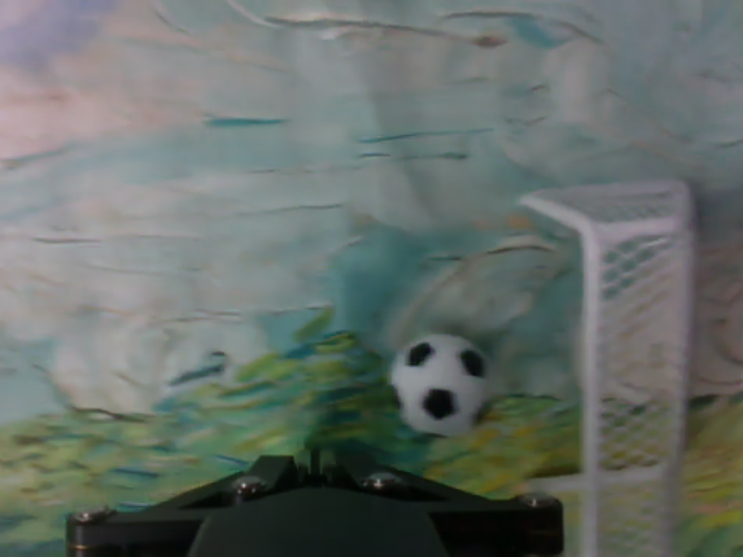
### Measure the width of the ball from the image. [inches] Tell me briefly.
About 1.2 inches, judging by the image.

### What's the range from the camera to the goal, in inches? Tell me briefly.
Somewhere near 9.9 inches.

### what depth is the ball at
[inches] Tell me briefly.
8.7 inches or so.

